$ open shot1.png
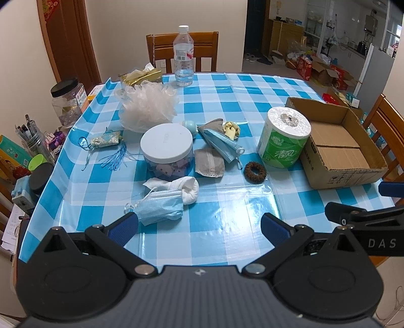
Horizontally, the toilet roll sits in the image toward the right.
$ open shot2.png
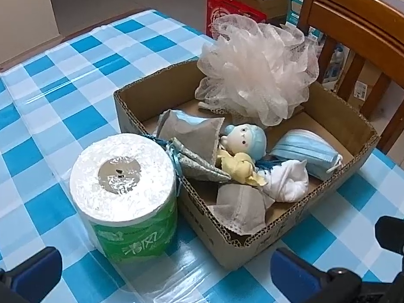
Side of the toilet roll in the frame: left.
